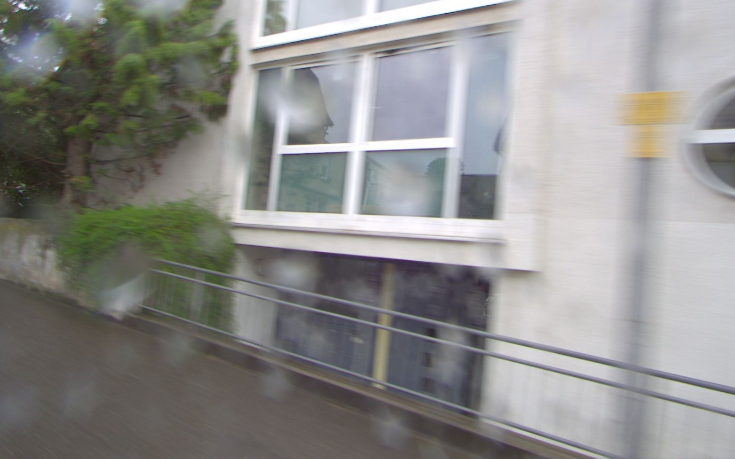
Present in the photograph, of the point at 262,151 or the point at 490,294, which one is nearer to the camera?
the point at 262,151

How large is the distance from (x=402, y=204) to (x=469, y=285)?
1.53 metres

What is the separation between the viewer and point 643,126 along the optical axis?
9.67ft

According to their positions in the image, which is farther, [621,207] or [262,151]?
[262,151]

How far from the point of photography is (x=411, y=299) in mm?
7025

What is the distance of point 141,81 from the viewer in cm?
600

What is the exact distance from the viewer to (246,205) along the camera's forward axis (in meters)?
7.59

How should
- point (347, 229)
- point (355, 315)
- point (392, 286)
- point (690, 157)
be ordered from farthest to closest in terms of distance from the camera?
point (355, 315) → point (392, 286) → point (347, 229) → point (690, 157)

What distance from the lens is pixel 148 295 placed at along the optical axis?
6.16m

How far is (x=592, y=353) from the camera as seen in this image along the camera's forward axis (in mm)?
4820

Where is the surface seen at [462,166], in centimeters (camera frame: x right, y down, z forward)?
(117, -75, 572)

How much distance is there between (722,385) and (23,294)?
9151 mm

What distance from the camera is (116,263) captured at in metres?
6.07

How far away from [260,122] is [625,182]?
5452 millimetres

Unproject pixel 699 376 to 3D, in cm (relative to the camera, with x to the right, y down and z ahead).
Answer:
(319, 135, 436)

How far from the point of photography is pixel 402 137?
623 centimetres

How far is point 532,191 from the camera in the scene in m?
5.18

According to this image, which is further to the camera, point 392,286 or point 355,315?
point 355,315

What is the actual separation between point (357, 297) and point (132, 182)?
192 inches

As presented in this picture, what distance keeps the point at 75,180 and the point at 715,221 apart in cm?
829

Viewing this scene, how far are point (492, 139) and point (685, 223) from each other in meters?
2.17

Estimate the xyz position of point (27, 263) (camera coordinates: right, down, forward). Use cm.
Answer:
(-555, 54, 766)

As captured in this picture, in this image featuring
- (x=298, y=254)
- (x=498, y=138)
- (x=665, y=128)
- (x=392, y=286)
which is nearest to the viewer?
(x=665, y=128)
